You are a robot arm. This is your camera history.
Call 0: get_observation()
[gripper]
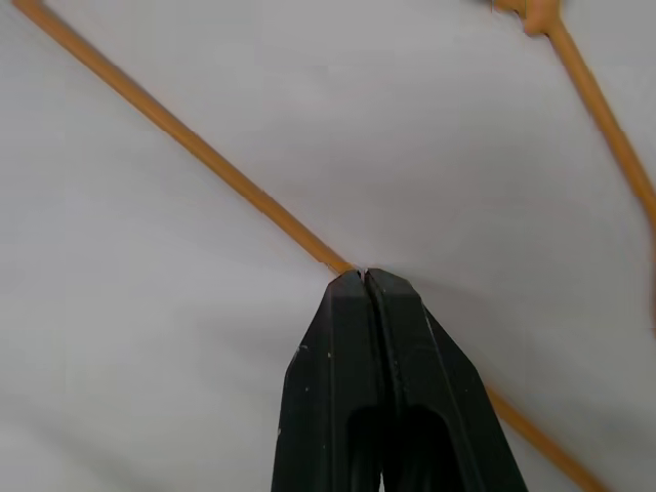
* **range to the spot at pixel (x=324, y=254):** 10.0 centimeters.
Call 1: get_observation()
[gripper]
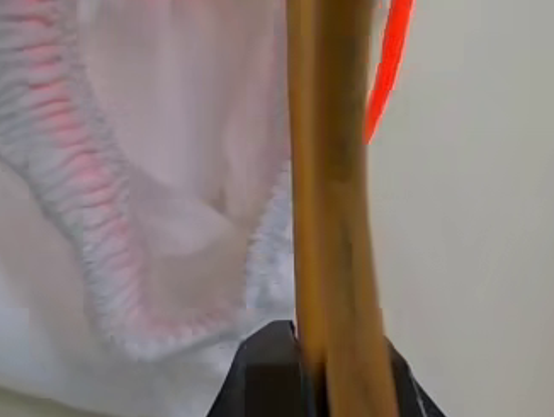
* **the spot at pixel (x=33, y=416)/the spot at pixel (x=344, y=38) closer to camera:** The spot at pixel (x=344, y=38).
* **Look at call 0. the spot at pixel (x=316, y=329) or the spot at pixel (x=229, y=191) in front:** The spot at pixel (x=316, y=329).
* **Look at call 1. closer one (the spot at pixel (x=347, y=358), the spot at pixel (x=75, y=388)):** The spot at pixel (x=347, y=358).
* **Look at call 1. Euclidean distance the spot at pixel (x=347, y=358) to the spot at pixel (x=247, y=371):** 1.1 centimeters.
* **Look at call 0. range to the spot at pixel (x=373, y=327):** 7.3 centimeters.
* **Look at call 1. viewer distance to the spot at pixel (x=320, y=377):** 6.7 centimeters.
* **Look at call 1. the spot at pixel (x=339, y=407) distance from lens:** 6.3 centimeters.
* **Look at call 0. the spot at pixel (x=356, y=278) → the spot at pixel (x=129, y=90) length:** 6.8 centimeters.
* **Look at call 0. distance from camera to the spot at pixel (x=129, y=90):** 9.4 centimeters.
